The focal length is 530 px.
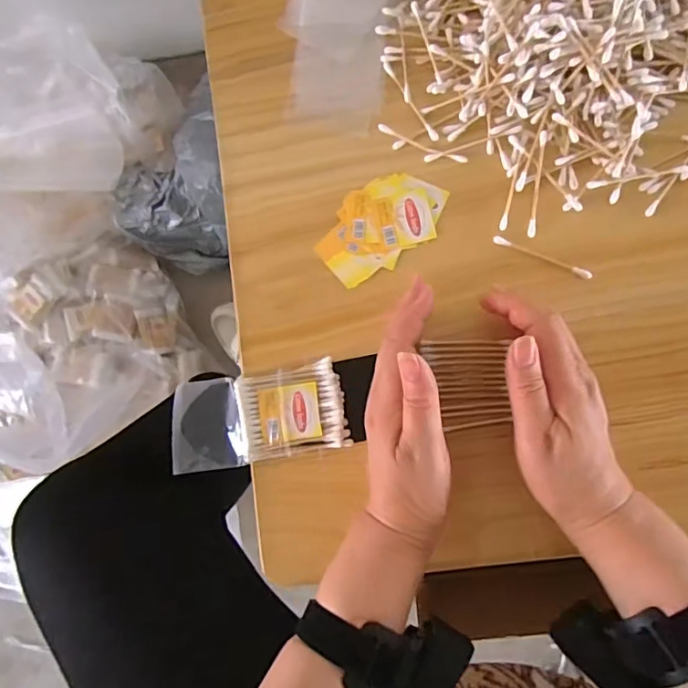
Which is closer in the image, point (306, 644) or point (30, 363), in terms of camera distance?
point (306, 644)

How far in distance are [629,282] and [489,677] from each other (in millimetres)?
342

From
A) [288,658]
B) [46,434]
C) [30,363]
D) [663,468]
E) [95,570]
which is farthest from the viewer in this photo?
[30,363]

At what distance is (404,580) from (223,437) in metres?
0.170

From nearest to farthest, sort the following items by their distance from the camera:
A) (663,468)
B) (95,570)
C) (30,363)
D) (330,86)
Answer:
(663,468) < (330,86) < (95,570) < (30,363)

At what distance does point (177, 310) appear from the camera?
91.6 centimetres

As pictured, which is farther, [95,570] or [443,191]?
[95,570]

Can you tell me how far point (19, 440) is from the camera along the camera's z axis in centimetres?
54.9

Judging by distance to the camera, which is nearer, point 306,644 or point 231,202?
point 306,644

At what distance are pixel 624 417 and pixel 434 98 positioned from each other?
0.901 feet

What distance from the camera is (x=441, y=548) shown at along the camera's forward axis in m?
0.382

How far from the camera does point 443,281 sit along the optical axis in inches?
15.47

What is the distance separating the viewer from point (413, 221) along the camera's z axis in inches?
15.61

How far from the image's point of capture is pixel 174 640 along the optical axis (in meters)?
0.468

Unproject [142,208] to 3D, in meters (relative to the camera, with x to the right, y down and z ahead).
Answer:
(-0.325, -0.219, 0.874)

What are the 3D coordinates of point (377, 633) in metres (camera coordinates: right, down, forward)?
(0.018, 0.159, 0.291)

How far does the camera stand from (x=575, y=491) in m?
0.295

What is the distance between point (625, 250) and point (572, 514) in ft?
0.645

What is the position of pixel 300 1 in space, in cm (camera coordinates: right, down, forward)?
(-3.3, -26.4, 41.4)

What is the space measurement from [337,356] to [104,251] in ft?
2.221

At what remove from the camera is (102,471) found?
1.650ft

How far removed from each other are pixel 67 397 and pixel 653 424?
0.731 m

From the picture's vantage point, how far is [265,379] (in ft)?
1.281
